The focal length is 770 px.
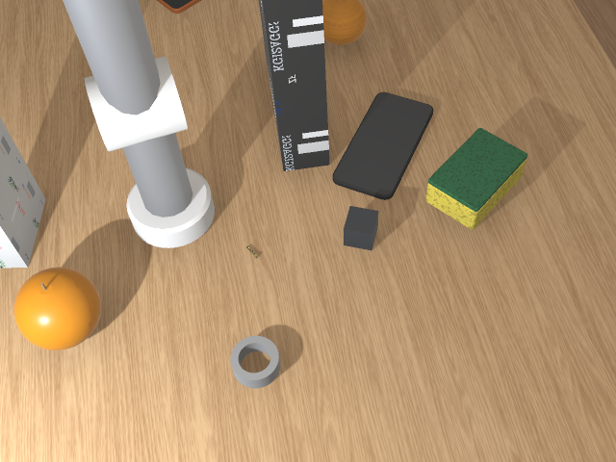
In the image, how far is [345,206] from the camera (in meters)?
0.87

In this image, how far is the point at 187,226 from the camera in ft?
2.70

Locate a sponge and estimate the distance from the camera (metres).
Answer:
[475, 178], 0.828 metres

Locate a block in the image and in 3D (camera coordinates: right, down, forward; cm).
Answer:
[360,228], at (5.5, -0.3, 80.9)

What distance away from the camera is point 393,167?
88.3 cm

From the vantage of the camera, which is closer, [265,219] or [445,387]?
[445,387]

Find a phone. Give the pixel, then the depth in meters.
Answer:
(383, 145), 0.903 meters

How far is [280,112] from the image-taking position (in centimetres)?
81.7

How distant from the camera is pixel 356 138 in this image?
2.993 ft

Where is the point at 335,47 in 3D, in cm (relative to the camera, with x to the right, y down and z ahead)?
(3.6, -24.3, 101.5)

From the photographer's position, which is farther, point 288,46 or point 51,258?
point 51,258

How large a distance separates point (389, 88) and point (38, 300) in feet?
1.63

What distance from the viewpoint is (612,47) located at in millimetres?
2261

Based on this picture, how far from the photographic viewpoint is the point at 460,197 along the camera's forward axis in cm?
81.5

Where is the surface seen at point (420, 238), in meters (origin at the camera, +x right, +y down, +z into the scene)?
(0.122, 0.008, 0.836)

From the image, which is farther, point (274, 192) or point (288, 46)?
point (274, 192)

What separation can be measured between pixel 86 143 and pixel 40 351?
280mm

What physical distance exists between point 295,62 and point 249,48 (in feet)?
0.92

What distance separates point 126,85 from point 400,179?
353 mm

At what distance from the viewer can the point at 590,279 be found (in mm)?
796
